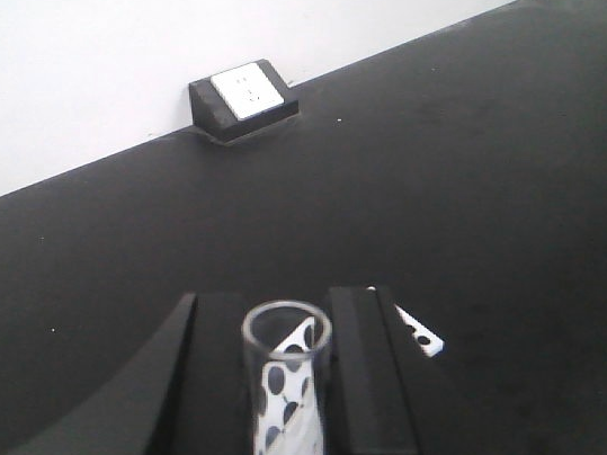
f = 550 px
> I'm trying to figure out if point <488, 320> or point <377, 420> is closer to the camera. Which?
point <377, 420>
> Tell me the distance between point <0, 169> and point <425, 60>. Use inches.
~29.1 inches
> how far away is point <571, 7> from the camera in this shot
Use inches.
~49.1 inches
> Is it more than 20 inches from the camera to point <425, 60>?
yes
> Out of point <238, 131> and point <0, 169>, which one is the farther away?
point <238, 131>
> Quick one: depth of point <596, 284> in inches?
~22.1 inches
